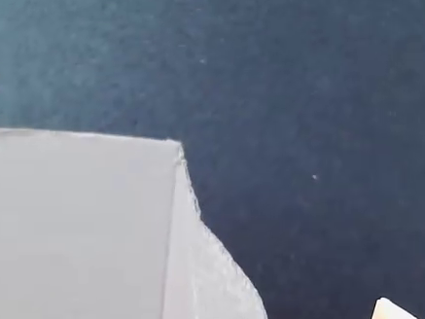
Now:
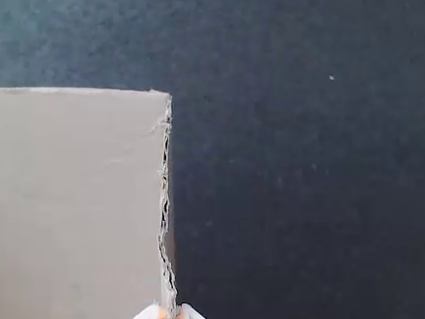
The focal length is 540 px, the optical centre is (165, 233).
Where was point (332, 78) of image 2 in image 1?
[314, 177]
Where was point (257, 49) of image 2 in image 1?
[251, 144]
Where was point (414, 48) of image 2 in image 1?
[394, 155]
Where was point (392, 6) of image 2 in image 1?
[378, 115]
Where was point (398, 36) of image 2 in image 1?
[380, 143]
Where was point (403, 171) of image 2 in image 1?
[370, 265]
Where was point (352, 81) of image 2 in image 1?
[334, 181]
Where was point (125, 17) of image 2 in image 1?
[135, 100]
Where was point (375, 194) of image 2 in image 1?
[343, 284]
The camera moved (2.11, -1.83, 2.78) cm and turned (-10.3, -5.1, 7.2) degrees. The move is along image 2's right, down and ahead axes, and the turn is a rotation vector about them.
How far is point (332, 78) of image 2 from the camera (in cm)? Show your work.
Same point in image 1: (314, 177)
Lens distortion: too large to triangulate
Estimated depth ≈ 28.6 cm
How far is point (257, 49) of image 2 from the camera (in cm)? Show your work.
Same point in image 1: (251, 144)
Lens distortion: too large to triangulate
Estimated depth ≈ 30.1 cm
